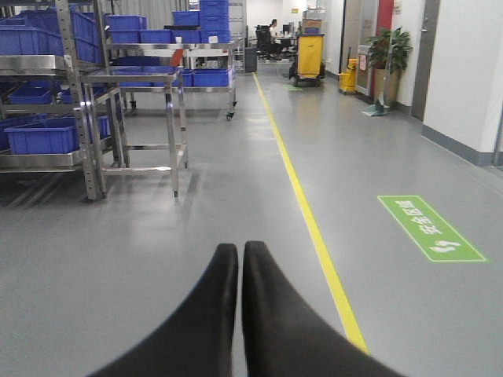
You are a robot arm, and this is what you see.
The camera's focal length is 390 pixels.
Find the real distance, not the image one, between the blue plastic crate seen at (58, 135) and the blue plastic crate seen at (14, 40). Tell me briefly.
It's about 53.3 centimetres.
